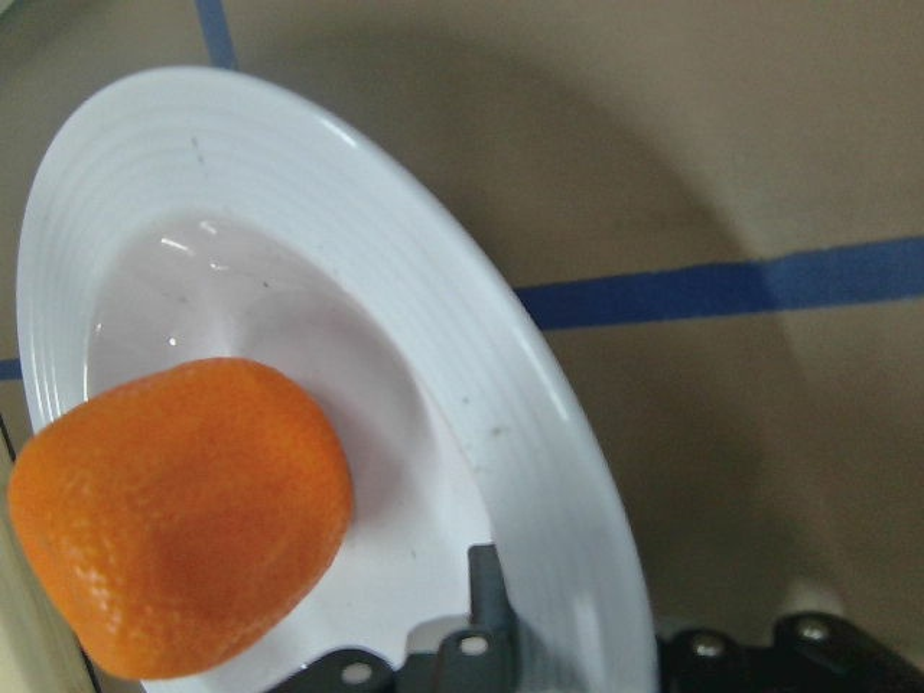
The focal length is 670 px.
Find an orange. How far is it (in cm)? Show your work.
Position in the image: (181, 506)
Endpoints: (118, 388), (262, 634)
Apparent size = sqrt((262 - 118)^2 + (634 - 388)^2) = 285 px
True size ≈ 6.4 cm
Distance = focal length * true size / apparent size = 670 * 6.4 / 285 = 15.0 cm
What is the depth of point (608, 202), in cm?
12.8
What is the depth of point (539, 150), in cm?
13.3
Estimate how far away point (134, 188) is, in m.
0.157
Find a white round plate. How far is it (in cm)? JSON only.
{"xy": [210, 217], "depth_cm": 14.8}
